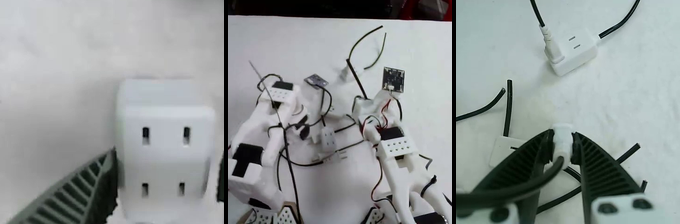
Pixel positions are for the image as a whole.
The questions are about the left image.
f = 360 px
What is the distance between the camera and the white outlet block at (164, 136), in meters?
The depth is 0.108 meters.
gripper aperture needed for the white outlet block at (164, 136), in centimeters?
That'd be about 3.0 centimeters.
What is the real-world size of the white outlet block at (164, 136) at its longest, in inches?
Around 2.0 inches, longest side.
